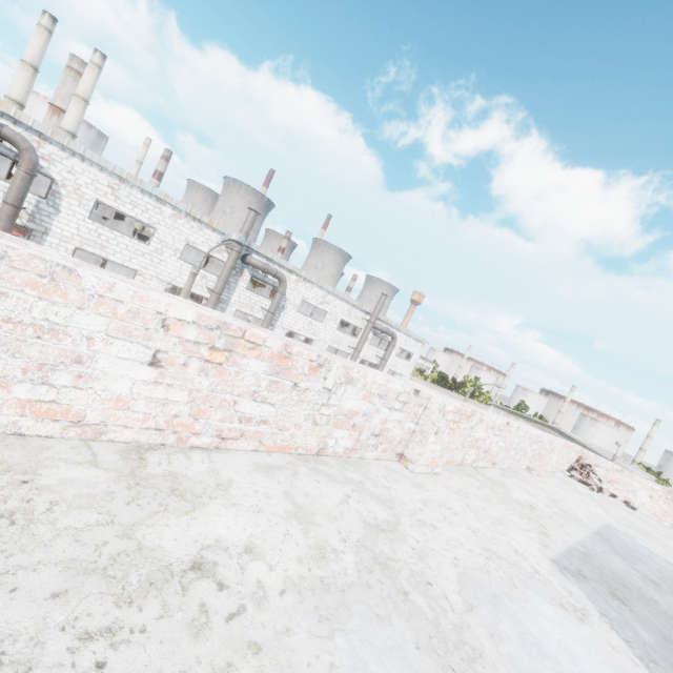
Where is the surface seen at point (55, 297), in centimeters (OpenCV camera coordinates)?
(-119, -17, 143)

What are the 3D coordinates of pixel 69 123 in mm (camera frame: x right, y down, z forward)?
(-46219, -36921, 58344)

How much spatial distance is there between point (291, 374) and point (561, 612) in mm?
2342

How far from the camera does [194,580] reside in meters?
1.23

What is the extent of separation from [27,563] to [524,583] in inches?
110

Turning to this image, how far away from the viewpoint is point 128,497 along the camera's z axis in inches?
57.5

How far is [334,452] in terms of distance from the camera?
2896 mm

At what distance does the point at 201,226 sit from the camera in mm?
19734

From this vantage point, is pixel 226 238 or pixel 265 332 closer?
pixel 265 332

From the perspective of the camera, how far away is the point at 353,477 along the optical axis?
8.84 feet

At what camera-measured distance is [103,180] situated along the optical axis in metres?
16.4

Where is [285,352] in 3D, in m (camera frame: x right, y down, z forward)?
(-0.34, 0.11, 2.24)

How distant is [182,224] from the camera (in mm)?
19109

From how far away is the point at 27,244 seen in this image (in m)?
1.46

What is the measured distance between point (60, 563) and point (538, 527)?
166 inches

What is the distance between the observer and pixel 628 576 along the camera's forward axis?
136 inches

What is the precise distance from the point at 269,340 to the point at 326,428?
3.28 feet

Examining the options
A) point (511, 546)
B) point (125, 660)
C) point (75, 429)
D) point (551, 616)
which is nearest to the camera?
point (125, 660)

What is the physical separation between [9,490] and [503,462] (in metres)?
6.19

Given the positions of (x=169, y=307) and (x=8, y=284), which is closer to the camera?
(x=8, y=284)

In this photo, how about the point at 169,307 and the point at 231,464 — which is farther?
the point at 231,464

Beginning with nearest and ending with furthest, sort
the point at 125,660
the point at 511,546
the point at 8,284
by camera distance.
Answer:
1. the point at 125,660
2. the point at 8,284
3. the point at 511,546

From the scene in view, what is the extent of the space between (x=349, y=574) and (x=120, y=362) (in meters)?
1.53
